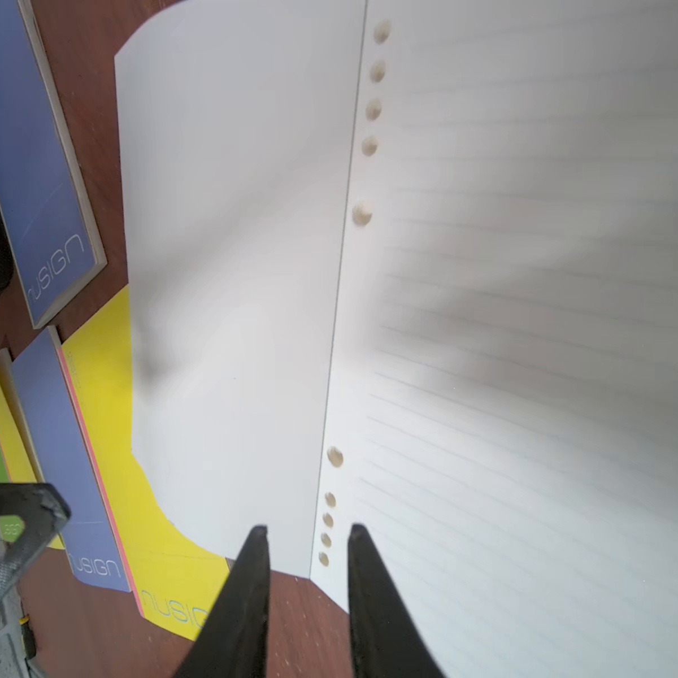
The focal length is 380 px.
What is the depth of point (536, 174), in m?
0.095
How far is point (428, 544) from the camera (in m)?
0.133
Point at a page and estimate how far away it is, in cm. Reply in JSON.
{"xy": [233, 76], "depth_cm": 14.8}
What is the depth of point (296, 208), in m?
0.141
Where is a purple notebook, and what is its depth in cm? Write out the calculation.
Position in the image: (94, 554)
Edge pixels: (31, 344), (102, 586)
Size in pixels = √((102 − 31)² + (586 − 344)²) = 252 px
Physical size ≈ 21.7 cm
Distance = focal length × physical size / size in pixels = 380 × 21.7 / 252 = 32.7 cm
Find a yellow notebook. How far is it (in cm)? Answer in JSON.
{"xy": [177, 575], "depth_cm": 25.2}
